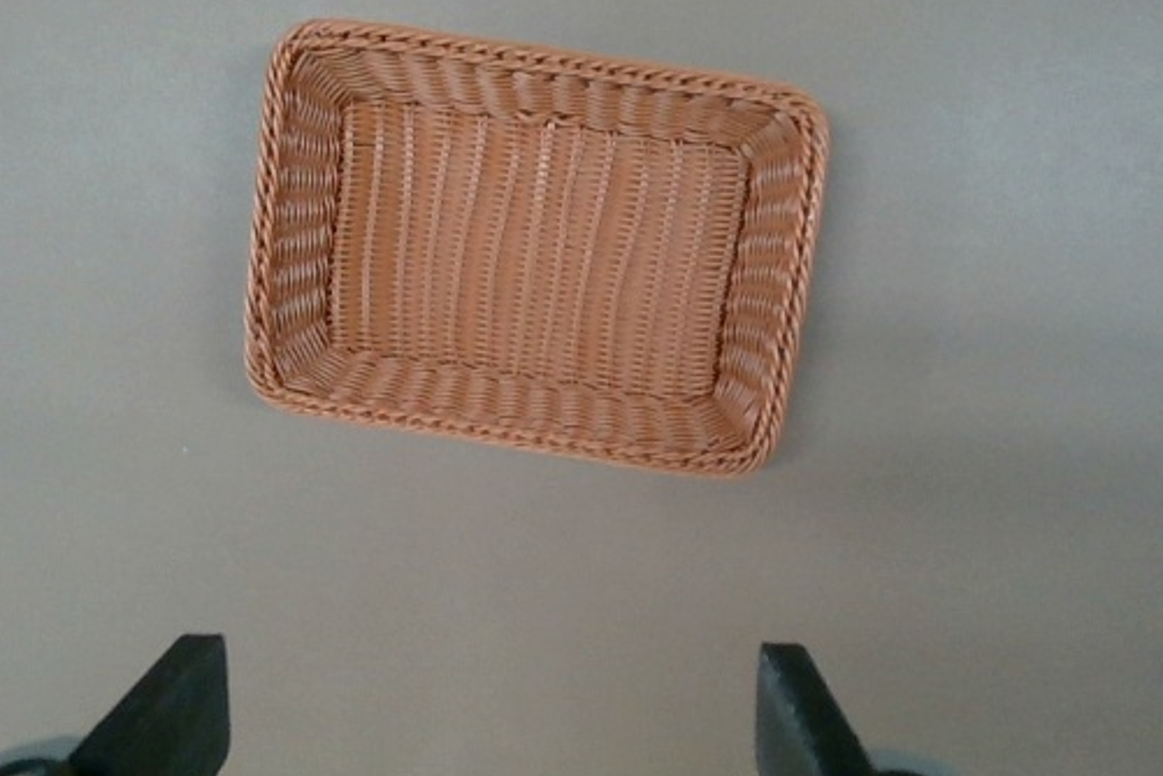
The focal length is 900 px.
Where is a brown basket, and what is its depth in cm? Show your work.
Location: (277, 226)
Edges: (253, 207), (807, 289)
Span in the image = √((807 - 253)² + (289 - 207)²) = 560 px
Actual span ≈ 34.7 cm
Depth = focal length · actual span / span in the image = 900 · 34.7 / 560 = 55.8 cm
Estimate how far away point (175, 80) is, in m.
0.613
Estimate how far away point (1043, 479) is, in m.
0.628
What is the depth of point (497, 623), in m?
0.661
